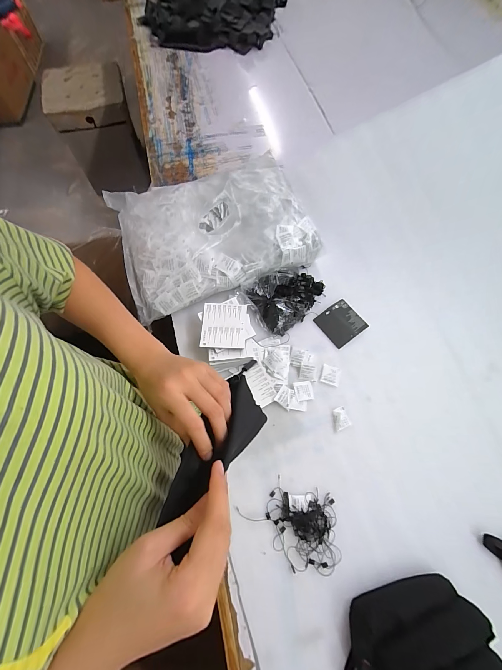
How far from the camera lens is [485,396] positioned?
0.60 meters

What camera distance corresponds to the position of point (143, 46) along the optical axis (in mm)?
1105

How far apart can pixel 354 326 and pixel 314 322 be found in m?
0.09

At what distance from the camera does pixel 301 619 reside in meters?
0.43

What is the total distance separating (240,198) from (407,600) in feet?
2.79

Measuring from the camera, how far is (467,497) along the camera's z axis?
20.21 inches

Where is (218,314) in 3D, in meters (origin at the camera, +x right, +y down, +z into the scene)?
(-0.068, -0.043, 0.577)

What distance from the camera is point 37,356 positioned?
0.626 ft

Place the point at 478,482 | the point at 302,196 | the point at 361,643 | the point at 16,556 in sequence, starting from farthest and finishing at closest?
the point at 302,196, the point at 478,482, the point at 361,643, the point at 16,556

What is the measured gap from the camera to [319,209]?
921 millimetres

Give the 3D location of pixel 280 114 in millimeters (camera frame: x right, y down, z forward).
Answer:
(115, -847, 1049)

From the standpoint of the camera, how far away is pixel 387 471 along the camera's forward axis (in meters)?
0.53

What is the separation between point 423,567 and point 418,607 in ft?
0.22

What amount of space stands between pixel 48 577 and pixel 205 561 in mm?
98

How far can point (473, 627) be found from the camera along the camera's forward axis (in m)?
0.39

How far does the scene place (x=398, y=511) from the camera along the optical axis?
49.9cm

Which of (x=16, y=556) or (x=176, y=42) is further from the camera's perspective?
(x=176, y=42)

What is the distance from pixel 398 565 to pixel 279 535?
0.20 meters

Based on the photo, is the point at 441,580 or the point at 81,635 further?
the point at 441,580

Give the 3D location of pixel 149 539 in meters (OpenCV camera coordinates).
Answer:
(-0.076, 0.153, 0.204)

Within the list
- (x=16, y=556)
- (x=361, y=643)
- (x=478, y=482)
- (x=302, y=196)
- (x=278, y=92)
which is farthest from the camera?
(x=278, y=92)

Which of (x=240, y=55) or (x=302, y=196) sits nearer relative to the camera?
(x=302, y=196)

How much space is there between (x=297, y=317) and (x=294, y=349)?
77 mm
